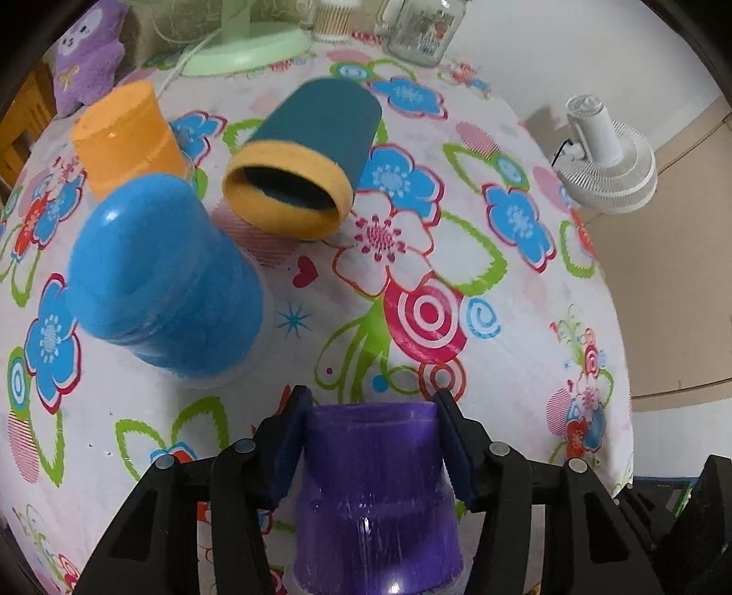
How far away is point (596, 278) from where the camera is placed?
8.57 inches

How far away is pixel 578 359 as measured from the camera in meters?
0.183

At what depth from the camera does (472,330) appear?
0.536 ft

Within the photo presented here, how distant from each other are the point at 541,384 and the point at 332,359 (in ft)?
0.473

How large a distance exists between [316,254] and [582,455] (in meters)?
0.255

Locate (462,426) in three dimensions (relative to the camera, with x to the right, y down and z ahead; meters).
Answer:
(0.033, 0.038, 0.091)

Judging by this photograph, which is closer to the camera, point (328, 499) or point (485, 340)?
point (328, 499)

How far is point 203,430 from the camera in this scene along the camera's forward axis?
11.6 centimetres

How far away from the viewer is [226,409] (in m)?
0.122

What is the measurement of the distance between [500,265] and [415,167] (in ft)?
0.315

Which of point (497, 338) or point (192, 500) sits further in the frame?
point (497, 338)

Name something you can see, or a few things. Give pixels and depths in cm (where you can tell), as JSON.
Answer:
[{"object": "white fan", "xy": [603, 160]}, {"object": "orange cup", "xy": [128, 137]}, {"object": "green fan", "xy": [247, 46]}, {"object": "blue cup", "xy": [169, 283], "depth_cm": 5.7}, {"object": "purple plush toy", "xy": [87, 50]}, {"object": "purple cup", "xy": [375, 494], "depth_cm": 8.0}]

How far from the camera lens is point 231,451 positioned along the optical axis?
0.240 feet

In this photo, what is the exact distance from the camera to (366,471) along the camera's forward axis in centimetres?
8.4

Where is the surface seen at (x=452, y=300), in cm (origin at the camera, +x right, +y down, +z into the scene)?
(5.1, -1.2, 16.5)

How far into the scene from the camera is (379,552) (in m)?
0.068

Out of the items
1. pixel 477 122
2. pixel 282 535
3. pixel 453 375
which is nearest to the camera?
pixel 282 535

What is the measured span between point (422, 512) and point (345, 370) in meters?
0.080
